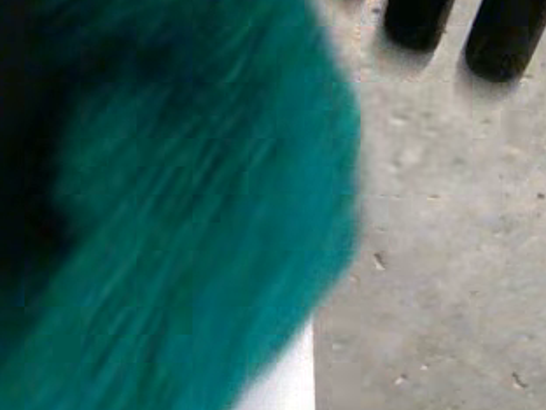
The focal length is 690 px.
point <363, 330> depth from viewpoint (inches)	23.5
Euclidean distance point <462, 382> to point <363, 330> (inches)	4.0
greater camera distance (point <480, 165>, point <462, 382>)	point <462, 382>
dist point <518, 286> to point <412, 340> (inches)	3.9
camera range to point <412, 340> (inches)	23.6
range to point <518, 286> (inches)	22.5
point-to-point distance point <480, 165>–point <429, 303> (inches)	5.0
estimated depth of point <429, 303> (inches)	23.0
